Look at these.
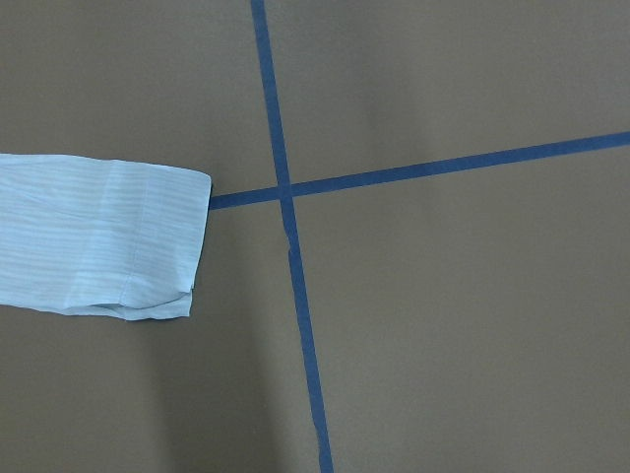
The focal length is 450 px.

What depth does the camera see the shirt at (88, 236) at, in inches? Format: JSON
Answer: {"result_in": 13.9}
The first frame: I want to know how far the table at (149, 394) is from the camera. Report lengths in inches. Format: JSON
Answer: {"result_in": 14.0}
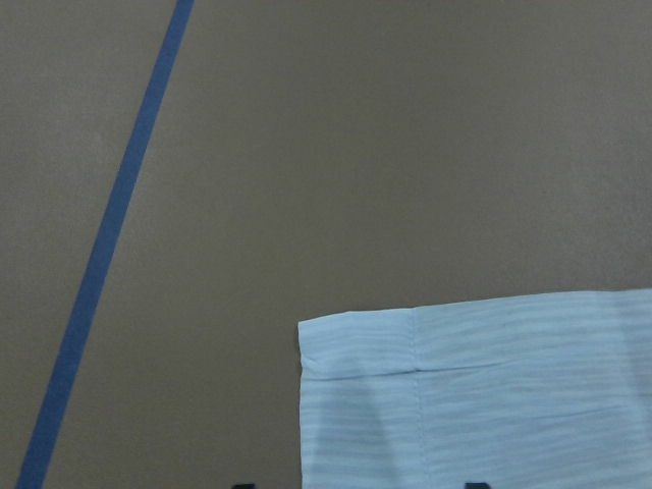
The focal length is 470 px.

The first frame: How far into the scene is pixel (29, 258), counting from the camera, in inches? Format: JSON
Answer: {"result_in": 13.9}
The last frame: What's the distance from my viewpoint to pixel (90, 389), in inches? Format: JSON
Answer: {"result_in": 7.5}
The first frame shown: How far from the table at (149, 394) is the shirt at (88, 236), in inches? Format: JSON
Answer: {"result_in": 5.2}
